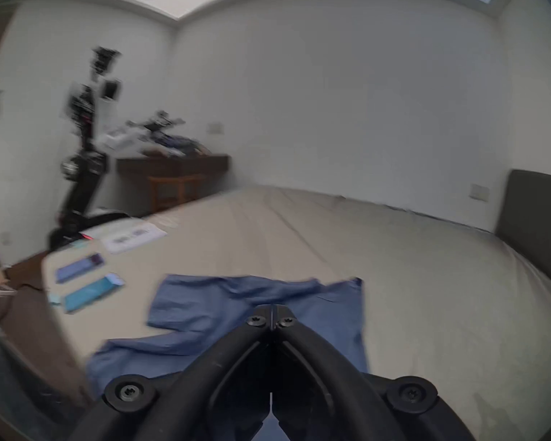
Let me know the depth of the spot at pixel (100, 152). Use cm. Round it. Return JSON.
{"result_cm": 81}

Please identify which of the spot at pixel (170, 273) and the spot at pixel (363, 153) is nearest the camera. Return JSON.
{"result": "spot at pixel (170, 273)"}

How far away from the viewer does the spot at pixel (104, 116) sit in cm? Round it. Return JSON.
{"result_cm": 75}

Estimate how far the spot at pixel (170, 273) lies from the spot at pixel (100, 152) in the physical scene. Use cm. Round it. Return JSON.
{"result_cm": 93}

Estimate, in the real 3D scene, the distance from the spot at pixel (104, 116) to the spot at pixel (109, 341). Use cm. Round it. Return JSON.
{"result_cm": 112}

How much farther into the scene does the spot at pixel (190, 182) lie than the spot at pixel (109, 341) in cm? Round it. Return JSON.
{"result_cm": 134}

